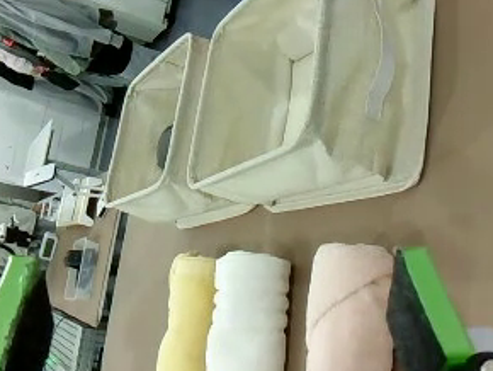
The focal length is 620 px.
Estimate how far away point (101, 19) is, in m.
2.71
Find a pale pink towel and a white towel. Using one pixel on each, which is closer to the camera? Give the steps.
Pale pink towel: at (347, 358), depth ≈ 47.2 cm
White towel: at (247, 339), depth ≈ 61.3 cm
Comparison: 47.2 < 61.3
Closer: pale pink towel
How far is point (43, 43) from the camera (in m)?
2.70
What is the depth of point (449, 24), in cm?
56.3
